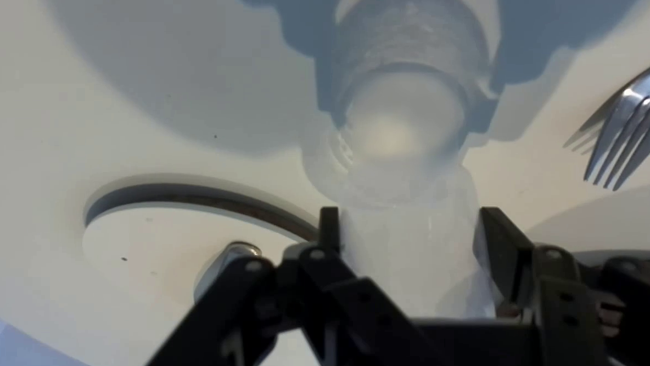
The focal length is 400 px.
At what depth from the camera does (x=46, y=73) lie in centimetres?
18.7

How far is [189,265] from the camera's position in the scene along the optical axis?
278 mm

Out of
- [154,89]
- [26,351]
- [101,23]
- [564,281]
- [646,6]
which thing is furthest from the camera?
[26,351]

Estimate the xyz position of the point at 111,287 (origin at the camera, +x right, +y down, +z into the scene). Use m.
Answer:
(-0.195, 0.096, 0.374)

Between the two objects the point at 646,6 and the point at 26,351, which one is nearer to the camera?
the point at 646,6

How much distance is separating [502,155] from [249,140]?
0.399 feet

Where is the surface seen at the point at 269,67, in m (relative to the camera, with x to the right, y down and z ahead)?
(-0.023, -0.048, 0.168)

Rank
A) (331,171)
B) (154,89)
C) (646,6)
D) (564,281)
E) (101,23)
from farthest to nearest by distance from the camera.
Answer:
(331,171) > (154,89) > (101,23) > (646,6) > (564,281)

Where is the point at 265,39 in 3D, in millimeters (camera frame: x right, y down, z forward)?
(-23, -56, 159)

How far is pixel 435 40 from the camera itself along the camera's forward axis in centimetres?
14.9

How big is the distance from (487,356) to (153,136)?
0.607ft

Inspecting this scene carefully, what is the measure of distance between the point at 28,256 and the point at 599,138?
1.347ft

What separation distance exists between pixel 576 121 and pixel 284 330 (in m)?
0.144

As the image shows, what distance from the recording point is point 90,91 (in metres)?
0.192

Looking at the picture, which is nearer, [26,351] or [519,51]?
[519,51]

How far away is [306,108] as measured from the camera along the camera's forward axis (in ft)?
0.595

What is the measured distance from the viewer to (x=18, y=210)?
286 millimetres

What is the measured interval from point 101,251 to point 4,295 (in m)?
0.240

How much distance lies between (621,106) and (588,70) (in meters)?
0.020

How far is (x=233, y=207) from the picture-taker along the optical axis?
23.7 cm

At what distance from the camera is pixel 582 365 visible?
71mm

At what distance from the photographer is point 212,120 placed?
0.194 metres

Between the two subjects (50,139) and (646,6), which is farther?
(50,139)
